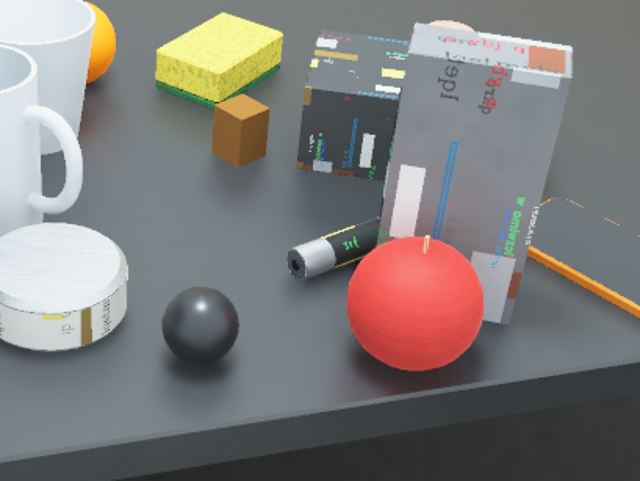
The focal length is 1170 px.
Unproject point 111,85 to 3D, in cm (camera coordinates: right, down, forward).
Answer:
(-16.3, -12.2, 90.8)

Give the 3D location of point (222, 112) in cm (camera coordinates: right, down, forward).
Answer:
(-6.8, -9.0, 81.4)

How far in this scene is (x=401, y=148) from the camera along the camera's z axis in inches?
25.72

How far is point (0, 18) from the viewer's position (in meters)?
0.815

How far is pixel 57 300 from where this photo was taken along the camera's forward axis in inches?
24.65

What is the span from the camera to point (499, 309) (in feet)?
2.303

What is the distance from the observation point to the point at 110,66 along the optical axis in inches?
36.75

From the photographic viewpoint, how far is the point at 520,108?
0.628 m

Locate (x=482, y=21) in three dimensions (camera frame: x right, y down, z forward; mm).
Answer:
(148, -199, 1077)

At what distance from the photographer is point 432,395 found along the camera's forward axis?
653mm

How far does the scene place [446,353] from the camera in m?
0.634

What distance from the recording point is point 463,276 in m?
0.634
